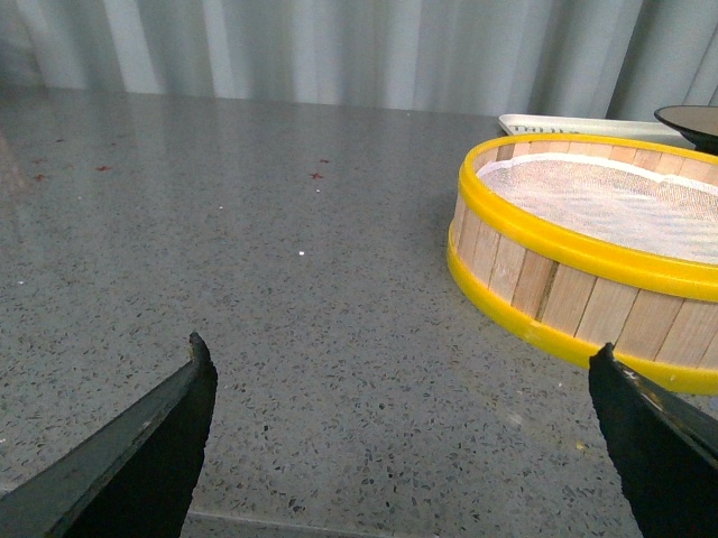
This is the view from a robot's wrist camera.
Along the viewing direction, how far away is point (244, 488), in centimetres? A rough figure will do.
17 centimetres
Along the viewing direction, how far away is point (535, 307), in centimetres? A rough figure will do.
24 centimetres
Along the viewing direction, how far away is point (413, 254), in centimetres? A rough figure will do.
32 centimetres
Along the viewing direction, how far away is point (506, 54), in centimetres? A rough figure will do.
68 centimetres
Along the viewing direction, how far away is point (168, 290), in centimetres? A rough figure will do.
27 centimetres
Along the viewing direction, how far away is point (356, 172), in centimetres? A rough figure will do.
47 centimetres
